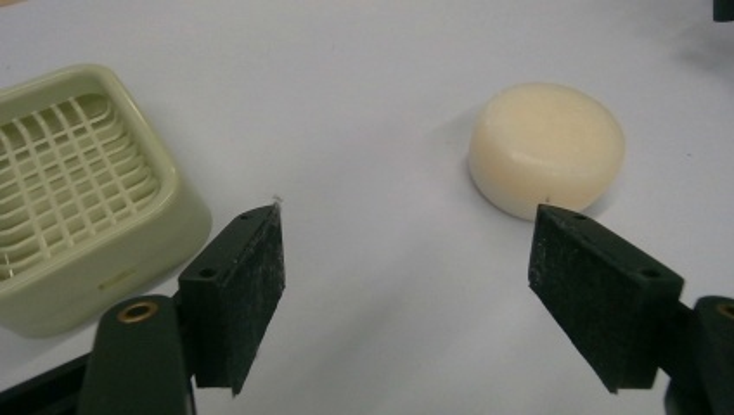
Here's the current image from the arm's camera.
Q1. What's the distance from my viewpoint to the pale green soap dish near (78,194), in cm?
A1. 17.0 cm

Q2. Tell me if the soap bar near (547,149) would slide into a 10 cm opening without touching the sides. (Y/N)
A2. Y

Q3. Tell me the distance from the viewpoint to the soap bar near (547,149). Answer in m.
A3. 0.160 m

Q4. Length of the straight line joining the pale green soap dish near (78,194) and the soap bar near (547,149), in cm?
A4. 21.0 cm

